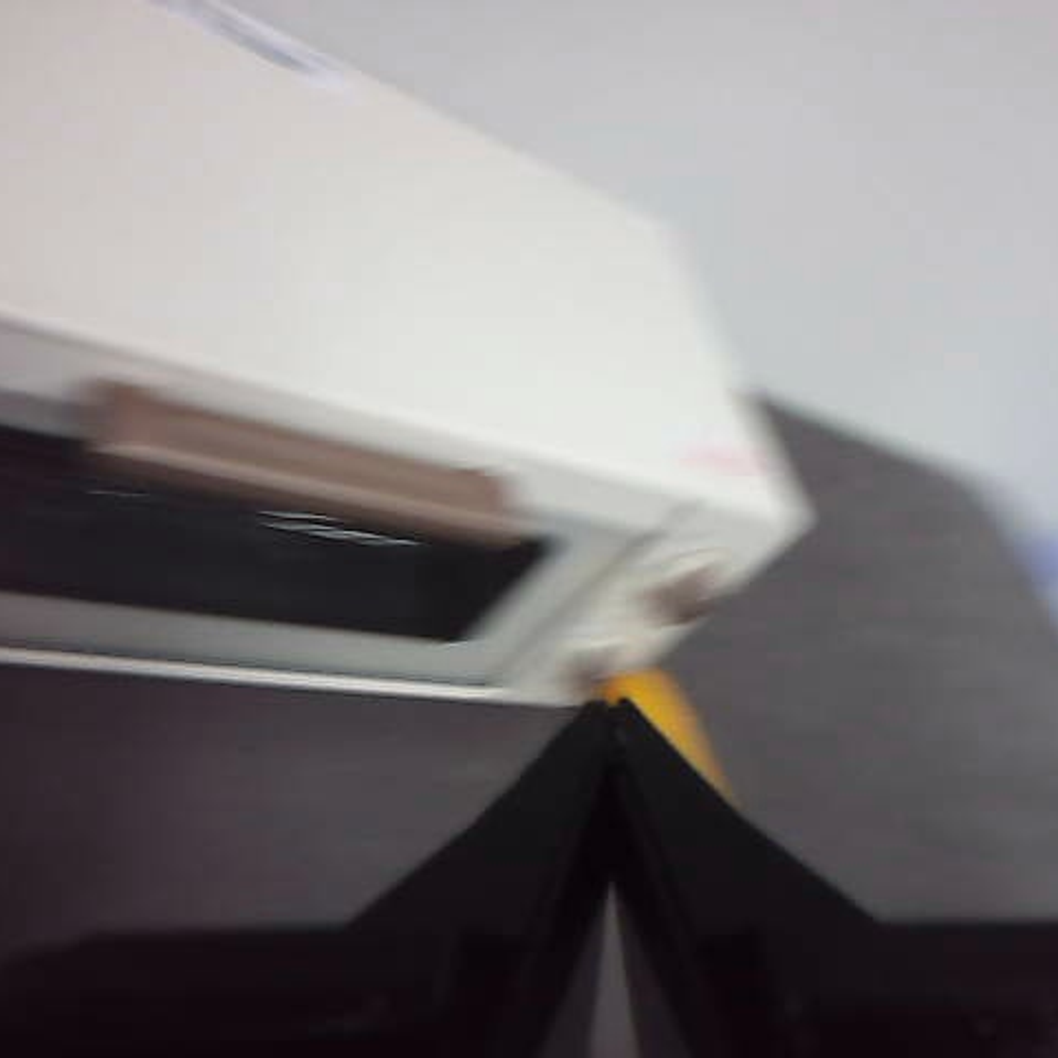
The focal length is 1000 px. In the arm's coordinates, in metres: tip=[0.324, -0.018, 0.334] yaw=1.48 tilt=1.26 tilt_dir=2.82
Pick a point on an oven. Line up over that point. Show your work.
Oven: at (325, 331)
Spot straight below the gripper: below the image
Gap right in the image ≈ -0.038 m
Gap up in the image ≈ 0.212 m
Image right, in the arm's axes = (cos(yaw), sin(yaw)) = (cos(1.48), sin(1.48)) = (0.091, 0.996)
Image up, in the arm's axes = (-sin(yaw), cos(yaw)) = (-0.996, 0.091)
Move = gap right × image right + gap up × image up = -0.038 × (0.091, 0.996) + 0.212 × (-0.996, 0.091) = (-0.215, -0.019) m
Goal = tip + move = (0.324, -0.018) + (-0.215, -0.019) = (0.109, -0.037) m
Length of the move = √((-0.215)² + (-0.019)²) = 0.216 m
Lined up already (within 0.02 m)? 0.216 ≥ 0.02, so no
